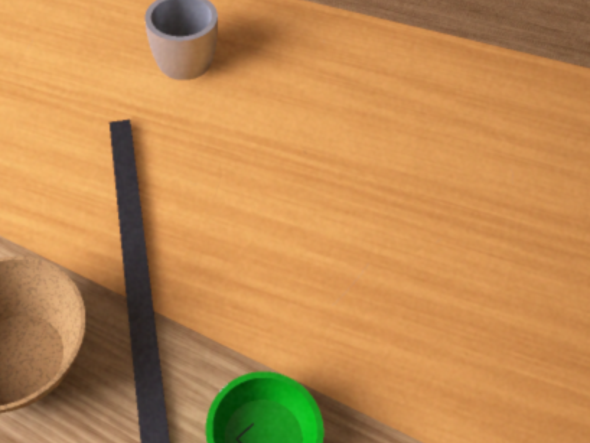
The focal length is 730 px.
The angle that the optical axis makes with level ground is 56°.
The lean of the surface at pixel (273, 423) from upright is 90°.
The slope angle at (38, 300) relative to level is 61°.
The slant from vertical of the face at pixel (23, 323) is 89°.
